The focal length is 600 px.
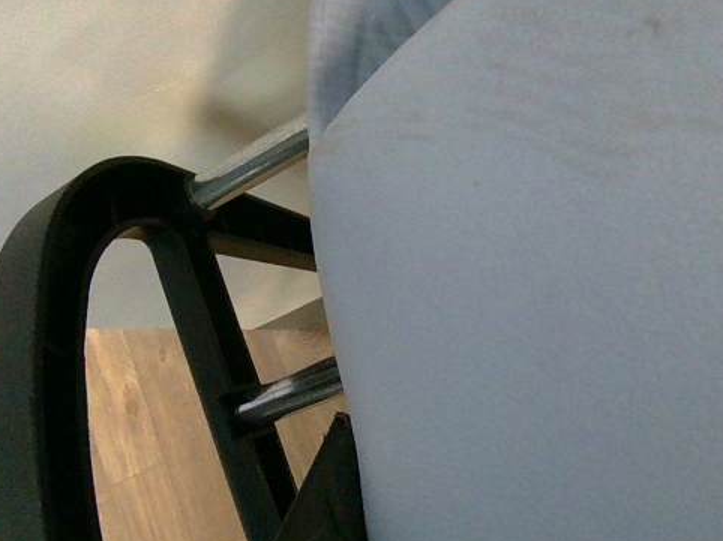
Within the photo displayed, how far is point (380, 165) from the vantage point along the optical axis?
0.080 metres

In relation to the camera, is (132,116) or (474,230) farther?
(132,116)

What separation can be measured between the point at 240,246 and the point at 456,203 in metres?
0.118

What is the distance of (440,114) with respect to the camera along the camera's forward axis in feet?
0.255

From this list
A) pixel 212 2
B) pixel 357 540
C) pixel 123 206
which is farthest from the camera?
pixel 212 2

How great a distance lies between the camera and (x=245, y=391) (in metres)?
0.148

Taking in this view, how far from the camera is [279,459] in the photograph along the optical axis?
15.1 centimetres

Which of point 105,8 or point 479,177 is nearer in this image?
point 479,177

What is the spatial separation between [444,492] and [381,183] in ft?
0.128

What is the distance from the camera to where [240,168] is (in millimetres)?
155

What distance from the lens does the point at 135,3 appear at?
169 millimetres

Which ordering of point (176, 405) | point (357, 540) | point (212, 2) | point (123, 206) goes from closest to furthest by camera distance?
1. point (357, 540)
2. point (123, 206)
3. point (212, 2)
4. point (176, 405)

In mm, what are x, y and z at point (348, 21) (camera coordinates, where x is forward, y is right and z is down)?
(112, -3, -45)

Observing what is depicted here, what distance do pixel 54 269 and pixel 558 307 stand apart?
0.271 feet

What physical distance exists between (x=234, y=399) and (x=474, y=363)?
0.302 ft

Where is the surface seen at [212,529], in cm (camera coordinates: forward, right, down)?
(75.0, -19.5, 33.9)

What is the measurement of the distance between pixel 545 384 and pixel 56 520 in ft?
0.222

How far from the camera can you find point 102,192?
12.3cm

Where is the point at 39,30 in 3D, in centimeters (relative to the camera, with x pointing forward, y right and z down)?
(16.2, -8.9, -6.7)

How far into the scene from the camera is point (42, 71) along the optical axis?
17.4 centimetres

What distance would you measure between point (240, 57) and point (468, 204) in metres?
0.156

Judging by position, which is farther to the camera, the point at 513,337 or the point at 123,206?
the point at 123,206

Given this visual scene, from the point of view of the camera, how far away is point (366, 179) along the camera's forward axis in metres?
0.081
